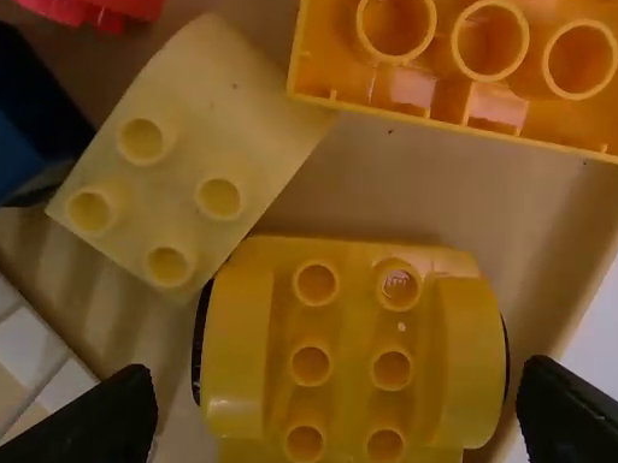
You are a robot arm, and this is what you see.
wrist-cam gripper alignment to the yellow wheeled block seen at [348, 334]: Right: 2 millimeters / up: 12 millimeters
